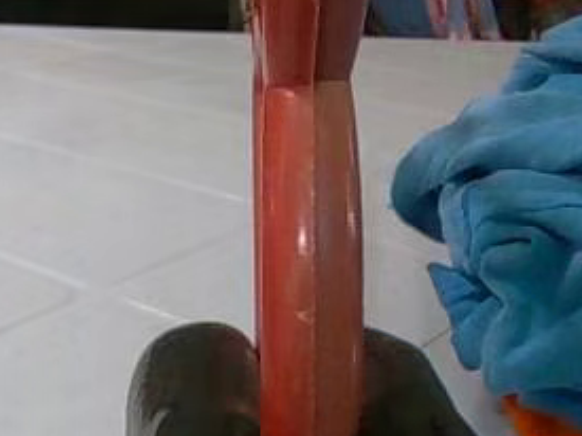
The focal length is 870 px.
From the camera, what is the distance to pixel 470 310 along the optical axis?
0.763 ft

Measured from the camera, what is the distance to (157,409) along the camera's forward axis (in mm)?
74

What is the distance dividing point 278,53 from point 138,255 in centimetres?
29.1

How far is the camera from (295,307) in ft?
0.229

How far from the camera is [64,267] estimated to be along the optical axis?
34.1 centimetres

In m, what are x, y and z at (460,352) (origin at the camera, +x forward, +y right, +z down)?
(0.230, 0.045, 0.036)

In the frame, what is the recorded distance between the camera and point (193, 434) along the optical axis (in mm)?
68

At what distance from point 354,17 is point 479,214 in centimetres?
16.3

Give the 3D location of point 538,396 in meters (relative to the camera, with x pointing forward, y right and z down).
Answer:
(0.226, 0.065, 0.047)

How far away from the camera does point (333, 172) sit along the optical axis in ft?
0.240

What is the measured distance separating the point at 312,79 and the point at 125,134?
0.451 metres

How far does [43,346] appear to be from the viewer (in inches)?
11.17

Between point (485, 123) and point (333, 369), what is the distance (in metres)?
0.193

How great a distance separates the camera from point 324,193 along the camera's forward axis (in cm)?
7.2

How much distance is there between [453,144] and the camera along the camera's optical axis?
258 millimetres

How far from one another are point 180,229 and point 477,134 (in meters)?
0.171

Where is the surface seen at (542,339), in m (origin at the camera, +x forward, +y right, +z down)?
(0.203, 0.059, 0.029)
